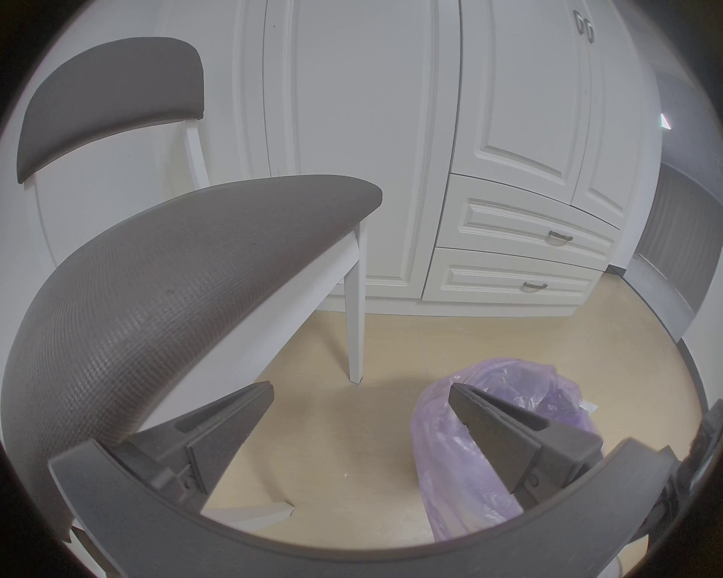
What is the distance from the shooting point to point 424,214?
0.430 m

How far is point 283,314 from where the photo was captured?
13.1cm

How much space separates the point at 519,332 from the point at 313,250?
78.3 centimetres

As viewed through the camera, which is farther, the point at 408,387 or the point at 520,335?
the point at 520,335

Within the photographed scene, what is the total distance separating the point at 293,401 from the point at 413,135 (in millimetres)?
645

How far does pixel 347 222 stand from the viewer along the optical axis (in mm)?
139

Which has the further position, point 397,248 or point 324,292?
point 397,248

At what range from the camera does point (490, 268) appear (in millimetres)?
504

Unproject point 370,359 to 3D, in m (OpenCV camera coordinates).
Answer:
(0.026, 0.191, 0.519)

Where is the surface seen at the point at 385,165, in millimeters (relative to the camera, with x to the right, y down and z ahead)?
(52, -263, 367)

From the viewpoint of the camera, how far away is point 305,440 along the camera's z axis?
0.345m

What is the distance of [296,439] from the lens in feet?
1.132

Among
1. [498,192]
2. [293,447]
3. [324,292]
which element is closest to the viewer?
[324,292]

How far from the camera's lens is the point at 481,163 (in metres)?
0.340

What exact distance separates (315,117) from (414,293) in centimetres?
51.5

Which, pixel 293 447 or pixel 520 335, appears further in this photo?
pixel 520 335

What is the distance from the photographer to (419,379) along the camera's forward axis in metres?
0.467

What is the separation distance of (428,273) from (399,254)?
10.5 centimetres

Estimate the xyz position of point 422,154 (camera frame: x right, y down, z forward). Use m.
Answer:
(0.129, -0.282, 0.347)

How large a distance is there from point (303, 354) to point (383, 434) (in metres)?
0.298

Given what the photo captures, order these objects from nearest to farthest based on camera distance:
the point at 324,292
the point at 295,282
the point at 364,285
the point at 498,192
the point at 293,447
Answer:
the point at 295,282, the point at 324,292, the point at 364,285, the point at 293,447, the point at 498,192

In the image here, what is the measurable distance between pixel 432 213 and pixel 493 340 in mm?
458

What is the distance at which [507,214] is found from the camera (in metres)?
0.401
